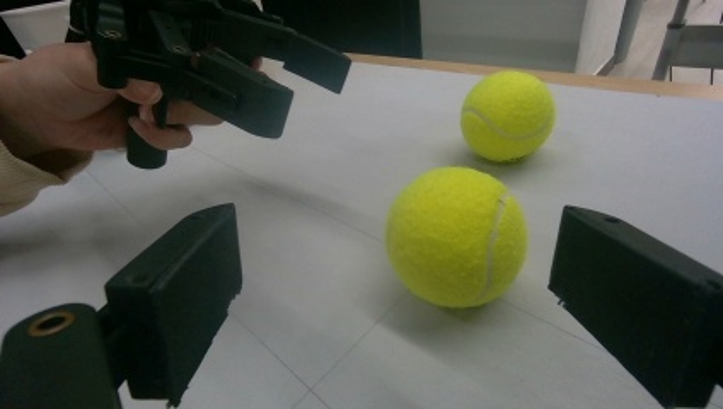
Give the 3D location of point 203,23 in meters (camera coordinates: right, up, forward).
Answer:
(-0.088, 0.101, 0.206)

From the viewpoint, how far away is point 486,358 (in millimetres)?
163

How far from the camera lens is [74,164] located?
0.26 meters

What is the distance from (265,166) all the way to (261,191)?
44 millimetres

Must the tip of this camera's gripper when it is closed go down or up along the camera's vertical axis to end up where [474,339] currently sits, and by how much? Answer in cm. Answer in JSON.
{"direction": "down", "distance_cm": 5.6}

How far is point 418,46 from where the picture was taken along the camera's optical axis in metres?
1.82

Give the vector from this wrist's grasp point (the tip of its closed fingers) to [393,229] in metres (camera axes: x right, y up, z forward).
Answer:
(0.006, -0.005, 0.058)

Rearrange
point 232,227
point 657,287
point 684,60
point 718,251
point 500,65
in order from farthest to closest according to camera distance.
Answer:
1. point 500,65
2. point 684,60
3. point 718,251
4. point 232,227
5. point 657,287

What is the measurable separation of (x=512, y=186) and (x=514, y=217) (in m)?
0.12

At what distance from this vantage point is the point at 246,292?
21.5 centimetres

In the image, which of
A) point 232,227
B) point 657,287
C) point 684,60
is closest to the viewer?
point 657,287

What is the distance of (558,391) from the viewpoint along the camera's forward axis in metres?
0.15

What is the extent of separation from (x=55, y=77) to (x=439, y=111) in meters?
0.31

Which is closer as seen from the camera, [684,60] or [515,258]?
[515,258]

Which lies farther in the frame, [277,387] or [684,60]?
[684,60]

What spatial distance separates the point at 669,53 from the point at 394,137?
160.4 centimetres

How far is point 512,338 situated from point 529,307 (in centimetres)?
2.1

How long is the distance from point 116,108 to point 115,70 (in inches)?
3.97

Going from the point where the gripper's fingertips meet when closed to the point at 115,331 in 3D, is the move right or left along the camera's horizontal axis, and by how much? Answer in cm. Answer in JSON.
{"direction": "left", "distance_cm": 5.1}

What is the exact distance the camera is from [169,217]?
0.29 m

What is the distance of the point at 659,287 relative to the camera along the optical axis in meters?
0.06

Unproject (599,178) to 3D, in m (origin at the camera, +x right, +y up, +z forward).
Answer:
(0.166, 0.018, 0.256)

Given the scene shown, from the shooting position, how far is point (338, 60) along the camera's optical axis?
231mm

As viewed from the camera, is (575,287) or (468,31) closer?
(575,287)

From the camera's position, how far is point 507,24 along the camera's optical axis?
163.1cm

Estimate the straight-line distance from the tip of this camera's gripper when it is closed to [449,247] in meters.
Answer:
0.05

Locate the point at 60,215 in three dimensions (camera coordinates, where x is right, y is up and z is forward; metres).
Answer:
(-0.260, -0.010, 0.318)
